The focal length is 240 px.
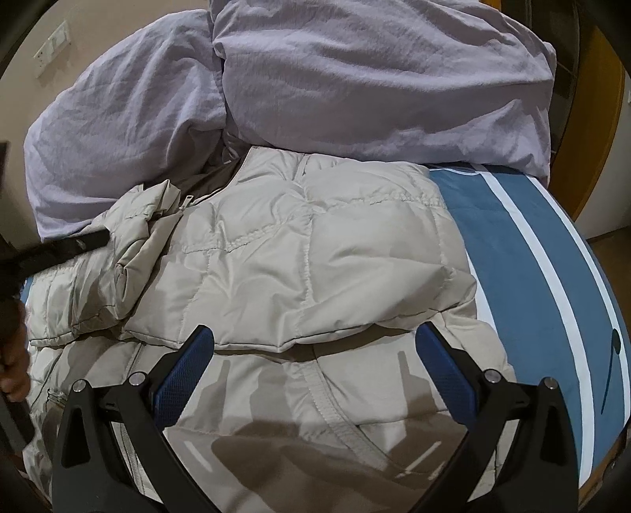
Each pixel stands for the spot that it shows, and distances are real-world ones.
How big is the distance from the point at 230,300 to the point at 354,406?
0.101m

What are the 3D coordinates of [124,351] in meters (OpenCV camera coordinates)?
(-0.155, 0.077, 0.141)

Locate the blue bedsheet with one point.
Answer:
(525, 237)

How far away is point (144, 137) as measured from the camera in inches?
10.37

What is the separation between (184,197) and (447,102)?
37.4 centimetres

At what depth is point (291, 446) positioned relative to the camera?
0.094 metres

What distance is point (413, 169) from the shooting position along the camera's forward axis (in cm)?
20.9

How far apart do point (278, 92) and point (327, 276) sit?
0.789 feet

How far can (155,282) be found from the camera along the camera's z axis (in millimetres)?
166

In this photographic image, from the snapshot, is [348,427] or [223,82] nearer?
[348,427]

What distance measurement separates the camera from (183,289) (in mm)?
162

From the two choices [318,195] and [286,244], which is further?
[318,195]

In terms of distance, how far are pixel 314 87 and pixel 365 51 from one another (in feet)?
0.258

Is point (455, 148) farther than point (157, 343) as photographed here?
Yes

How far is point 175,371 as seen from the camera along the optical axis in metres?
0.068

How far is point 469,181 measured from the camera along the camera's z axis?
284mm

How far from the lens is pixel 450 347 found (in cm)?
8.0

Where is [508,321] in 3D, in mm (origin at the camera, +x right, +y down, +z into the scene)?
(173, 58, 161)
